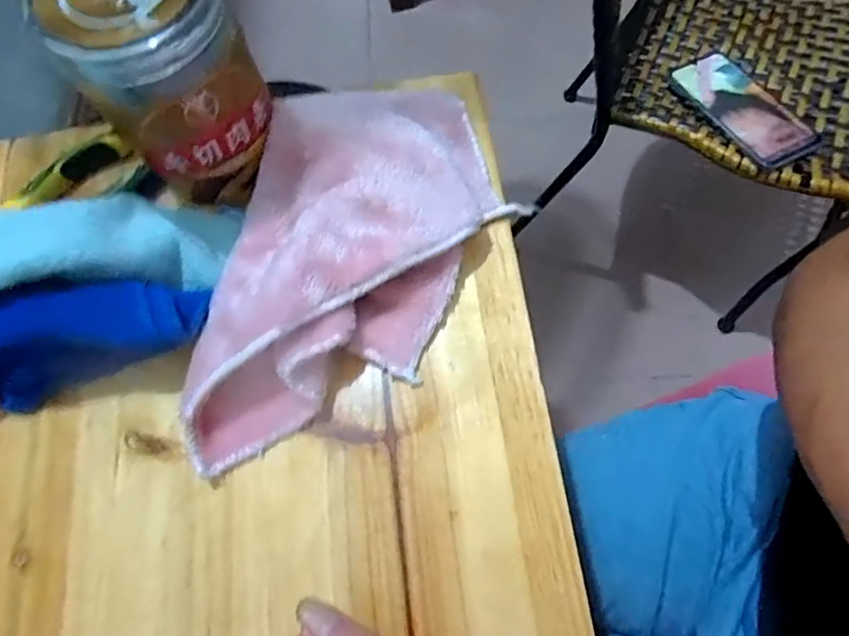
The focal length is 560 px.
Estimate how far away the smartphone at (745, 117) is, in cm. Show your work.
Edge pixels: (688, 63), (797, 158)
True span across the view: about 15.9 cm
Span in the image = sqrt((797 - 688)^2 + (158 - 63)^2) = 145 px
Depth = focal length * true span / span in the image = 560 * 15.9 / 145 = 61.4 cm
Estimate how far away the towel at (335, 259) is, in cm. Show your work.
Edge pixels: (343, 91), (217, 477)
True span across the view: about 22.7 cm
Span in the image = sqrt((343 - 217)^2 + (477 - 91)^2) = 406 px
Depth = focal length * true span / span in the image = 560 * 22.7 / 406 = 31.3 cm
